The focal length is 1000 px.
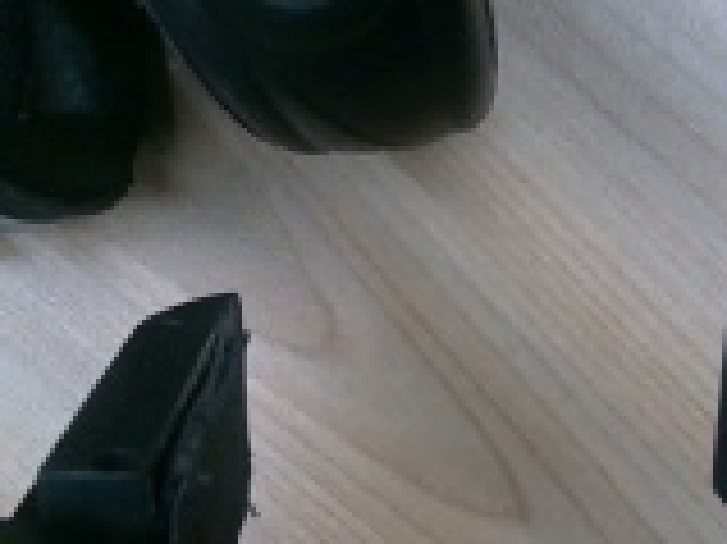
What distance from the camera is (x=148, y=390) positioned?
0.272ft

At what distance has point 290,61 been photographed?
100 millimetres

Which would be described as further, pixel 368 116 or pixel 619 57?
pixel 619 57

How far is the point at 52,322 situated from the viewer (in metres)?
0.160

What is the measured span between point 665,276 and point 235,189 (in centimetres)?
6.9

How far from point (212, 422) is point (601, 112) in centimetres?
9.2

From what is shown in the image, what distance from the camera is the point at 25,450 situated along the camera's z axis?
16.0 cm

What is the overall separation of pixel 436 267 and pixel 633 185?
0.109 ft

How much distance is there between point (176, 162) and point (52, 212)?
32mm

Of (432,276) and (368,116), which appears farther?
(432,276)

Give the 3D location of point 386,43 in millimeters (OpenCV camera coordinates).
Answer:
(2, -23, 99)

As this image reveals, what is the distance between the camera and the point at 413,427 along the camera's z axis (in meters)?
0.156

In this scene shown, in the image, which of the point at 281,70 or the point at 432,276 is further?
the point at 432,276

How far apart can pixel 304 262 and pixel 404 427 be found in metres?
0.030

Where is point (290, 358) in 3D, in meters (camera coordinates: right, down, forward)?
(-0.011, 0.014, 0.157)

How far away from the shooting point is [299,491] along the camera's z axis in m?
0.157

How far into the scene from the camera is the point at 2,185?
0.119m

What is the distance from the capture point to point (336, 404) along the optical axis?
0.514 feet

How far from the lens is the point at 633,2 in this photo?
0.503ft

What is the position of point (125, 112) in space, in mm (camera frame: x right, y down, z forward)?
(-36, -25, 155)
